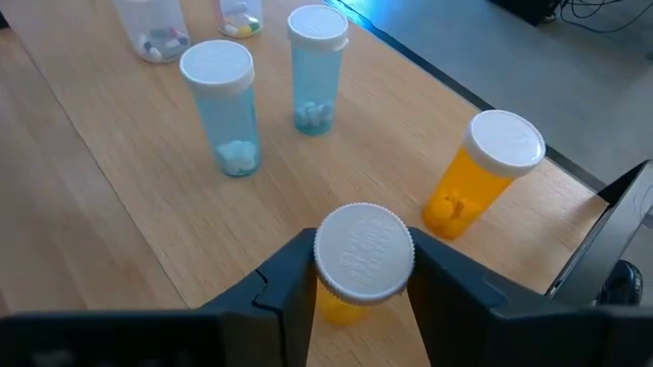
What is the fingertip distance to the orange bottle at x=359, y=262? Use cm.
2.6

